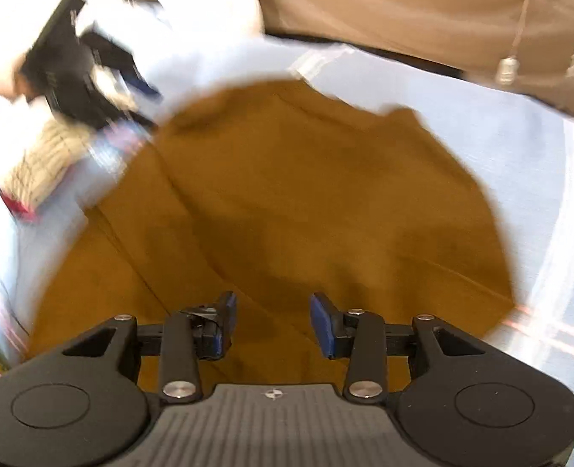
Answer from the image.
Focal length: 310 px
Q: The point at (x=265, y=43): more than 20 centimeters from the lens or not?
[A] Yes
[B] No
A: A
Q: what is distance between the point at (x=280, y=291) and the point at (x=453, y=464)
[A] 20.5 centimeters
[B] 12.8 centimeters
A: A
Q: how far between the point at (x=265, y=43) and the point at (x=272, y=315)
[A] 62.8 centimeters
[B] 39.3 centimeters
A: B
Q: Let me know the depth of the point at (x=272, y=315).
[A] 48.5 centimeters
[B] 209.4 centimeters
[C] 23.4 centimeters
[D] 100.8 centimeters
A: C
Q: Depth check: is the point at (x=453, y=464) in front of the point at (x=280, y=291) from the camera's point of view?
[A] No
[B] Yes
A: B
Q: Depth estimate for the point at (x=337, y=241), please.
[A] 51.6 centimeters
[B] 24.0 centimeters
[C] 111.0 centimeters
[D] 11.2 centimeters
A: B
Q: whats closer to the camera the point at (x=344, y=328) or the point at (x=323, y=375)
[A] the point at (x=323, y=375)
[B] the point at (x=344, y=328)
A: B
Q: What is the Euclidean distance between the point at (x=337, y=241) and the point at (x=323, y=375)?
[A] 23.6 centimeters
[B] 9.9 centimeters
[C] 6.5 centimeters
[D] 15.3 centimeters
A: B
